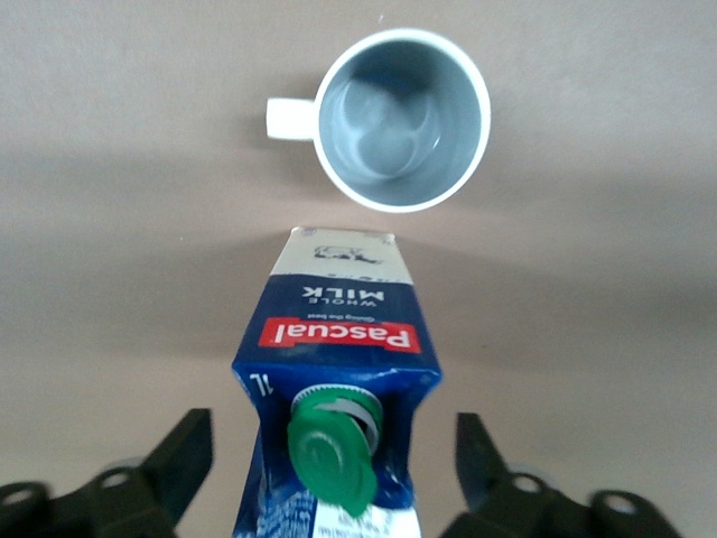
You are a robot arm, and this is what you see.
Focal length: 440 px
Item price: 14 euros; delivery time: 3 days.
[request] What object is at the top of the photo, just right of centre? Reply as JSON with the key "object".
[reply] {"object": "white mug"}
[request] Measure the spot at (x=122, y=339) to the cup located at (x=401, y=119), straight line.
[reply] 27.2 centimeters.
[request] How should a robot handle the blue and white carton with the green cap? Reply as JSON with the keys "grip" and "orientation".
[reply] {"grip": "gentle but secure on the sides, without crushing it", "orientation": "keep upright to avoid spilling"}
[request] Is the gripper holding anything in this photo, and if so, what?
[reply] No, its jaws are open and don't appear to be gripping anything.
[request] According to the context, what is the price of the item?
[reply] The item's price is 14 euros.
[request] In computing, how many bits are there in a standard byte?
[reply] Eight bits
